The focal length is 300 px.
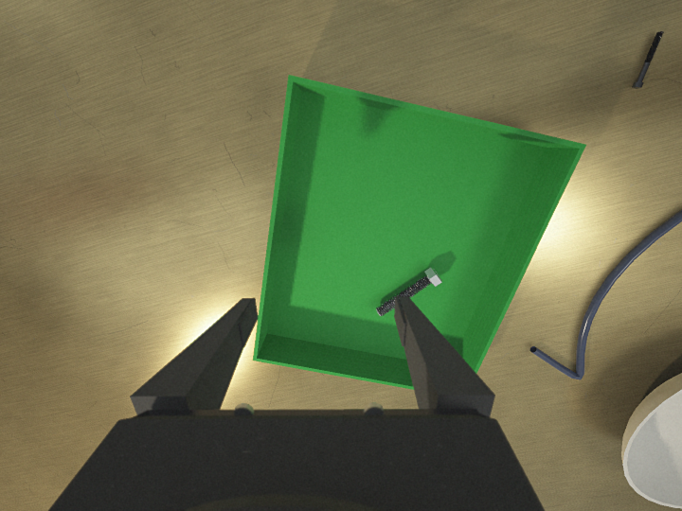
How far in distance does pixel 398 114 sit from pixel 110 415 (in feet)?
1.17

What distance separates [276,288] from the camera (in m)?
0.22

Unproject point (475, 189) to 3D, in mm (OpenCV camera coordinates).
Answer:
(87, -43, 192)

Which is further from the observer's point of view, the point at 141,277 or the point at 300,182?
the point at 141,277

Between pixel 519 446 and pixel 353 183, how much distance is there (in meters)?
0.29

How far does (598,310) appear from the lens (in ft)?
0.74

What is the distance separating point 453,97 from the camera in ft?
0.58

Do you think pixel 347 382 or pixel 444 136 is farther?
pixel 347 382

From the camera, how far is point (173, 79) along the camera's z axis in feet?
0.58

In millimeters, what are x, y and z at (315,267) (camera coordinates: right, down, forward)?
(-18, 9, 215)

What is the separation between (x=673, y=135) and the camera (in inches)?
7.13

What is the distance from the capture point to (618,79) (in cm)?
17.1

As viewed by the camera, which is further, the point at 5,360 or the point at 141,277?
the point at 5,360

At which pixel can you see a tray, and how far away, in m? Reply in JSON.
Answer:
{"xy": [396, 225], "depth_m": 0.202}

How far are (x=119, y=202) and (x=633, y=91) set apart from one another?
0.33 metres

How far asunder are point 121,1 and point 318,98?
0.12 meters

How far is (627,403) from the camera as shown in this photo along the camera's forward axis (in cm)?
25.8

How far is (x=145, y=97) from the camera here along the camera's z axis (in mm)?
180

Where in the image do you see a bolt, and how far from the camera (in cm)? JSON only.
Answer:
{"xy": [411, 290], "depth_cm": 21.0}
